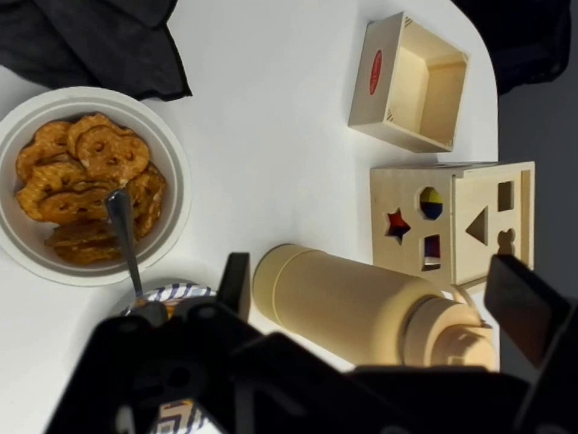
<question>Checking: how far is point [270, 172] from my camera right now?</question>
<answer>Around 19.6 inches</answer>
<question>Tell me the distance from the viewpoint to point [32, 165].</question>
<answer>Around 13.6 inches</answer>
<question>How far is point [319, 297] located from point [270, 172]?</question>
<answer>Around 6.4 inches</answer>
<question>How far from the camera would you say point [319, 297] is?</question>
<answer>Around 15.9 inches</answer>
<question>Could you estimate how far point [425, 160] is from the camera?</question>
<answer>Around 25.0 inches</answer>
